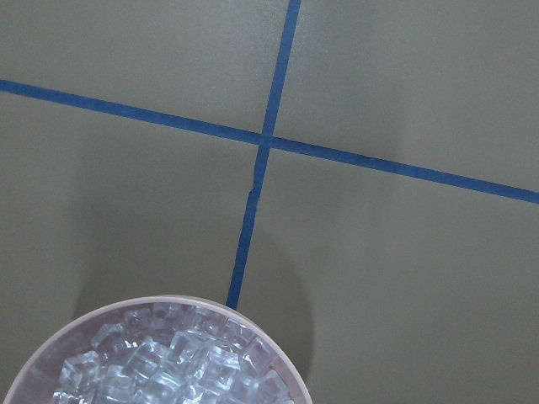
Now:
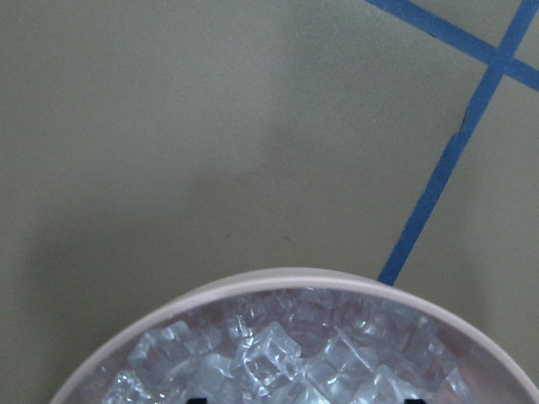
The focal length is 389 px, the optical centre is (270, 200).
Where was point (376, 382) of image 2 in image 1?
[206, 356]
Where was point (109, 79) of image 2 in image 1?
[26, 211]
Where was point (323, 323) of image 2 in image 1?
[171, 329]
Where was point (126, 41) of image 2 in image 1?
[31, 186]
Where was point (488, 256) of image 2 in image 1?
[296, 262]
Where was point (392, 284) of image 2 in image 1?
[237, 296]
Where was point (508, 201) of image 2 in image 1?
[297, 224]
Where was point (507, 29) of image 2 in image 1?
[264, 121]
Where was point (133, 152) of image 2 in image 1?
[49, 252]
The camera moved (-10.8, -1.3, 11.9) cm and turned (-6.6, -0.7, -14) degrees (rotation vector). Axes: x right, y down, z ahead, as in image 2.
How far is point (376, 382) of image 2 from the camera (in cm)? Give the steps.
Same point in image 1: (206, 356)
Lens distortion: small
Without the rotation = (206, 356) rotated by (6.6, 0.7, 14) degrees = (184, 288)
Shift in x = 184 - 376 = -192 px
Pixels from centre = 184 - 270 = -86 px
Depth = (focal length * move right - pixels from centre * move ahead) / shift = (389 * (-10.8) - (-86) * 11.9) / (-192) = (-4201.2 - (-1023.4)) / (-192) = -3177.8 / (-192) = 16.6 cm
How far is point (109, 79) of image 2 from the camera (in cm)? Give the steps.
Same point in image 1: (26, 211)
Lens distortion: small
Without the rotation = (26, 211) rotated by (6.6, 0.7, 14) degrees = (40, 107)
Shift in x = 40 - 109 = -69 px
Pixels from centre = 40 - 270 = -230 px
Depth = (focal length * move right - pixels from centre * move ahead) / shift = (389 * (-10.8) - (-230) * 11.9) / (-69) = (-4201.2 - (-2737)) / (-69) = -1464.2 / (-69) = 21.2 cm
